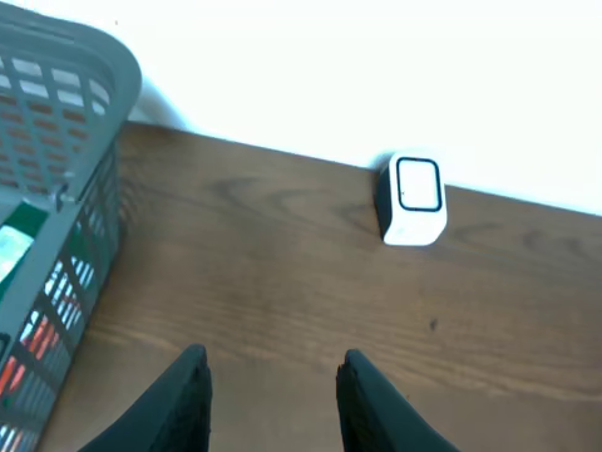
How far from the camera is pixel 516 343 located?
60.5 centimetres

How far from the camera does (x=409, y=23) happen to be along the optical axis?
49.8 cm

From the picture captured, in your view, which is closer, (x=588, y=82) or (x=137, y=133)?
(x=588, y=82)

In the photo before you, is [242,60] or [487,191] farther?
[487,191]

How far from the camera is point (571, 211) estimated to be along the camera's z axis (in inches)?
30.86

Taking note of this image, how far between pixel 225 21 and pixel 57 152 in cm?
25.7

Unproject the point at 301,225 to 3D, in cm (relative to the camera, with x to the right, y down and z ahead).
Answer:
(0.0, -0.1, 62.4)

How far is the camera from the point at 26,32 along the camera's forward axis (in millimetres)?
326

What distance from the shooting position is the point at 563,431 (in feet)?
1.811

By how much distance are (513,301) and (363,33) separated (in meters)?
0.455

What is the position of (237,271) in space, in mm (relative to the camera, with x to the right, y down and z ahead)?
(-88, 63, 559)

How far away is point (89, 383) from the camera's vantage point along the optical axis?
1.455 ft

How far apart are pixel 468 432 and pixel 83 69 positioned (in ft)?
1.940

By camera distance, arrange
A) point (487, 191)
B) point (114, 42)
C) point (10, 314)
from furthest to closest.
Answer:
1. point (487, 191)
2. point (114, 42)
3. point (10, 314)

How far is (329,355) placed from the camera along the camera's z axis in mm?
528

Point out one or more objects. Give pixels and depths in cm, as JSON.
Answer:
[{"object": "grey basket", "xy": [62, 102], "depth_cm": 37.8}]

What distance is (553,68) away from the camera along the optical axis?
54.1 cm

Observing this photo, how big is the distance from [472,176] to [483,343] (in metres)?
0.286
